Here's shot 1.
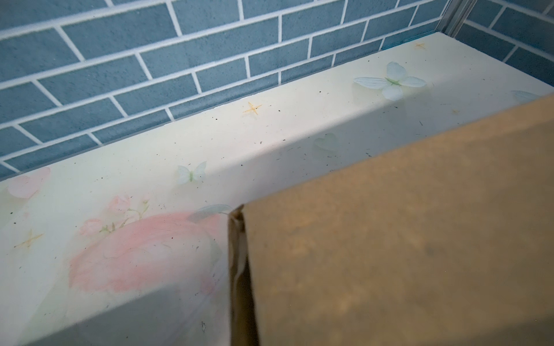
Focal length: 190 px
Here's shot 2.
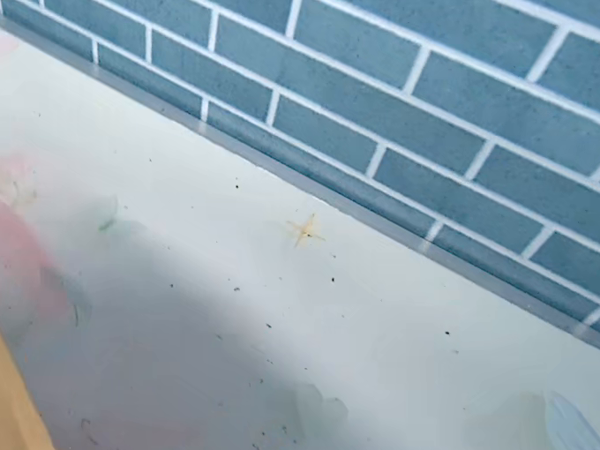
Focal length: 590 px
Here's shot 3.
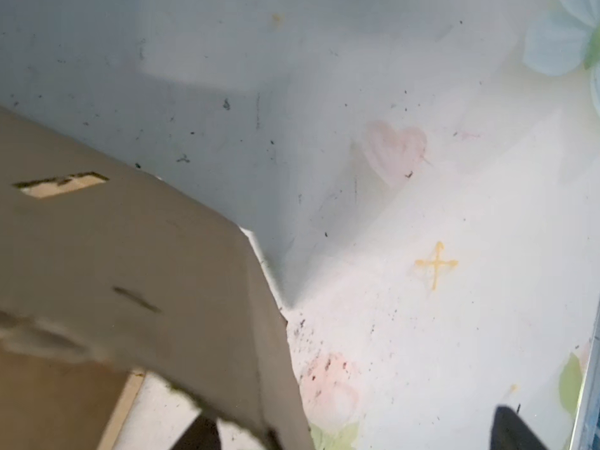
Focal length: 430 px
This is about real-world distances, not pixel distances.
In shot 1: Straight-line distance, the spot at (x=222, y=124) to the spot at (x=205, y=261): 0.199 metres.
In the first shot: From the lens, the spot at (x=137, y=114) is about 0.325 metres away.
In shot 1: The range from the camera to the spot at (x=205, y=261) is 0.207 metres.
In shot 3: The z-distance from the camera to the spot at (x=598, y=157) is 0.245 metres.
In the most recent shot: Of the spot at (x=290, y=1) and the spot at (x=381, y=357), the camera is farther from the spot at (x=381, y=357).
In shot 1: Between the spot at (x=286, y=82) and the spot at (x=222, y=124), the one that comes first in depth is the spot at (x=222, y=124).
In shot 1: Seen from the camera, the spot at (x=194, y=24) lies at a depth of 0.270 metres.
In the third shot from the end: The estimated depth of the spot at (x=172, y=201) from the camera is 0.246 metres.
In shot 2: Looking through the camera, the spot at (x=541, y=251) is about 0.485 metres away.
